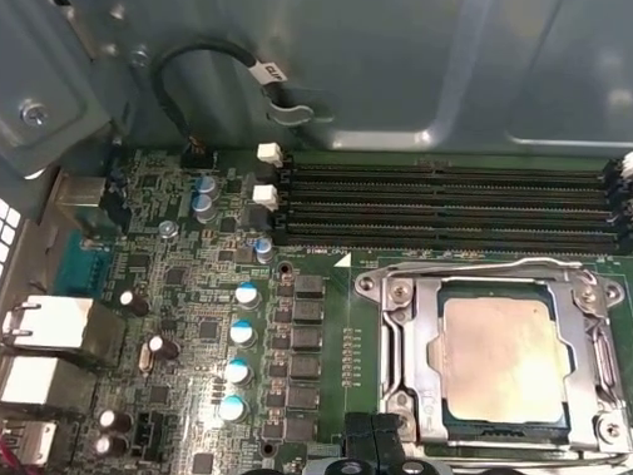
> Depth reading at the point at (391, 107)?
approximately 20.0 centimeters
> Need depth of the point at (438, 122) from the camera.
approximately 20.4 centimeters
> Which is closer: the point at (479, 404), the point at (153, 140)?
the point at (479, 404)
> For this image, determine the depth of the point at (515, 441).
approximately 15.9 centimeters
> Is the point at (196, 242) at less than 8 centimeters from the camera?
no
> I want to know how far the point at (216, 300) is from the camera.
approximately 19.2 centimeters
